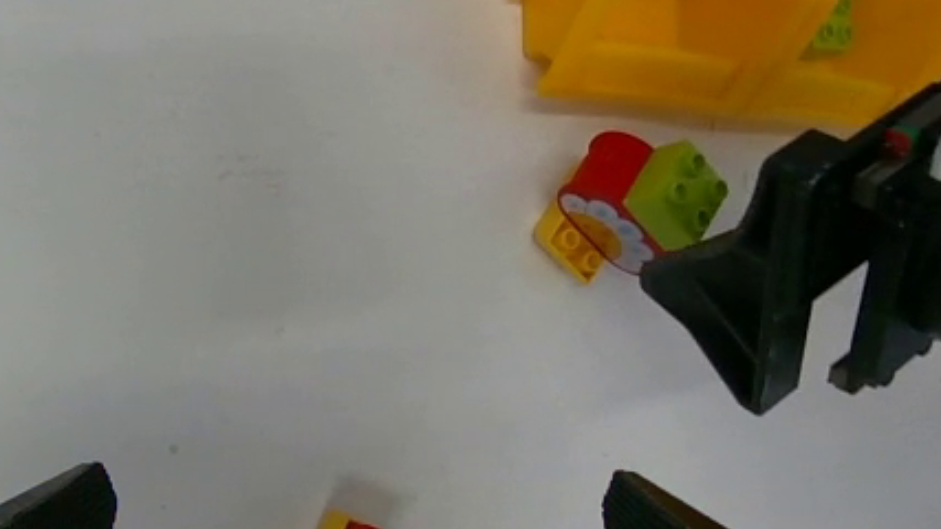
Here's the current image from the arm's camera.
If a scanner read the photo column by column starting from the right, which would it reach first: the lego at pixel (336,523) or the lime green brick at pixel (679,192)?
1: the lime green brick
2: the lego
1
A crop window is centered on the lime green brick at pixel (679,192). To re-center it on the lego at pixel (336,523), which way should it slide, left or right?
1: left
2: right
1
